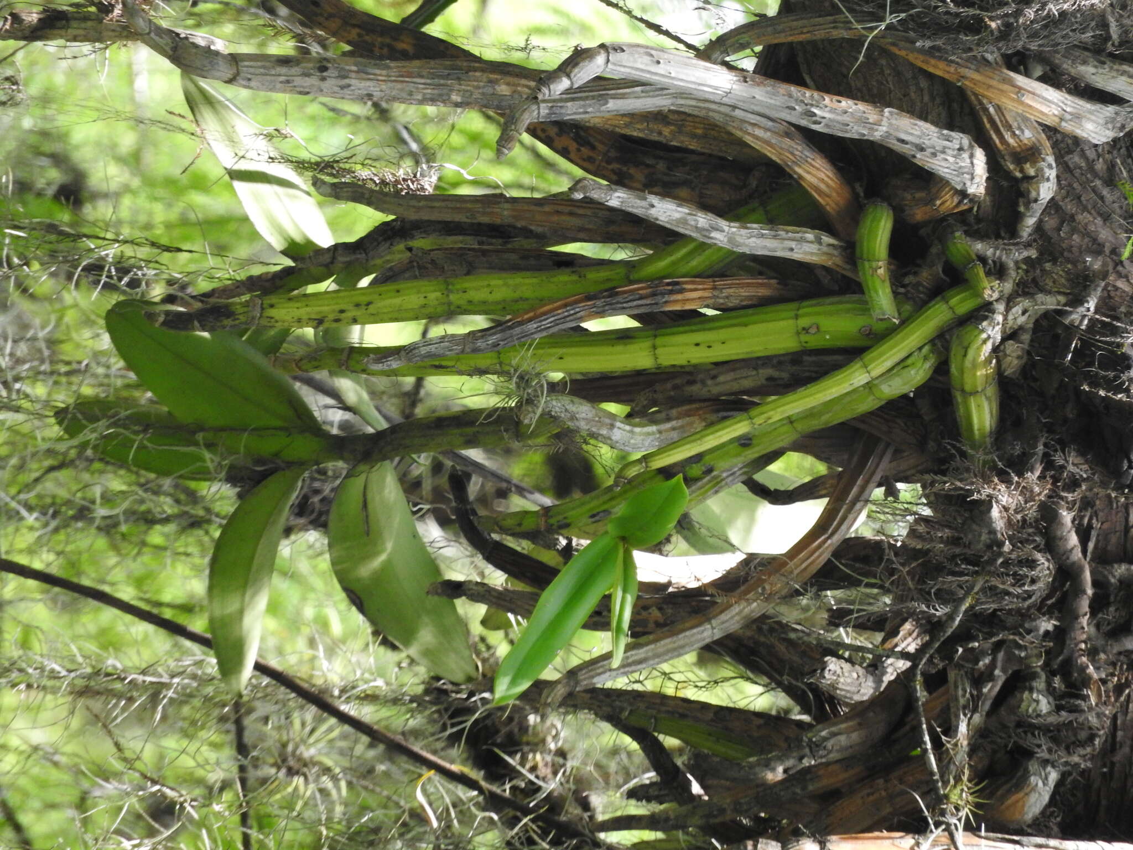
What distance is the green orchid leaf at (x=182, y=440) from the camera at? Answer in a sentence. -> It's roughly 24.7 inches from the lens.
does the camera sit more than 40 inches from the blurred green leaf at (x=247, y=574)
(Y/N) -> N
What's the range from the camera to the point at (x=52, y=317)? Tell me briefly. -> About 28.2 inches from the camera.
